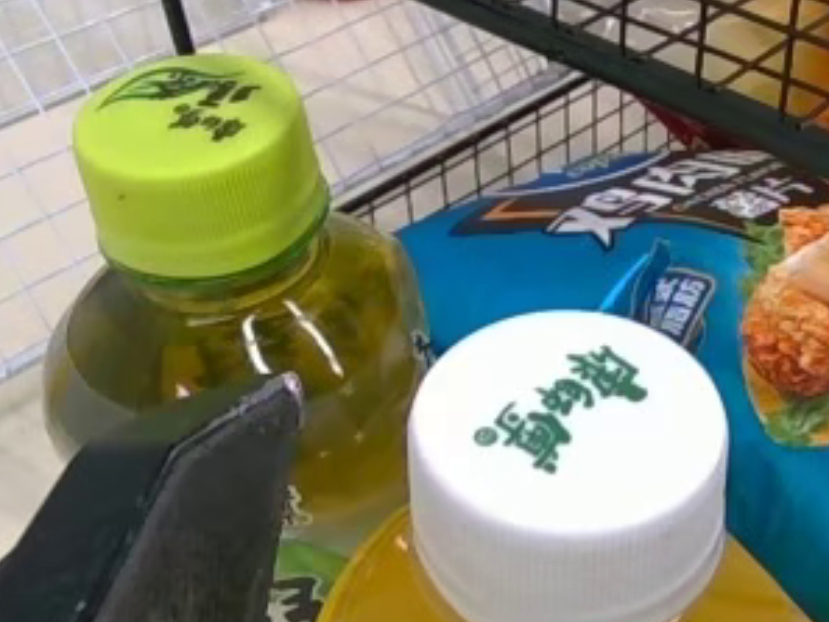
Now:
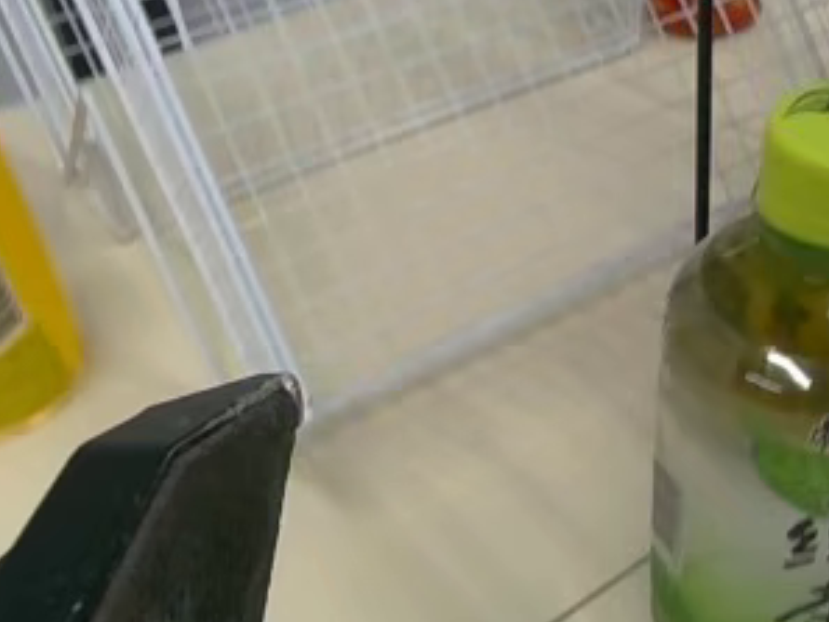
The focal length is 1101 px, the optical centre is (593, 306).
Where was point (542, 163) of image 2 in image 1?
hidden
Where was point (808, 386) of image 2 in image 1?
hidden
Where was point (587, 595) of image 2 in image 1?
out of view
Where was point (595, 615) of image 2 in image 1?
out of view
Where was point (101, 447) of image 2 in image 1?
on the gripper
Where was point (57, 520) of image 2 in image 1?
on the gripper
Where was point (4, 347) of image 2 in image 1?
out of view
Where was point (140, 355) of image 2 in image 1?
out of view
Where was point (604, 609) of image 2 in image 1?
out of view
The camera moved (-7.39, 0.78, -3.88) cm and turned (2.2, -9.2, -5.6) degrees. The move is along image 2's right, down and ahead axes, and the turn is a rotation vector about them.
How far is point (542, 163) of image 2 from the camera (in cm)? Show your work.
In image 1: hidden, so can't triangulate
Estimated depth ~ 48.3 cm
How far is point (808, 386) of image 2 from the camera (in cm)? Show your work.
In image 1: hidden, so can't triangulate
Estimated depth ~ 20.7 cm
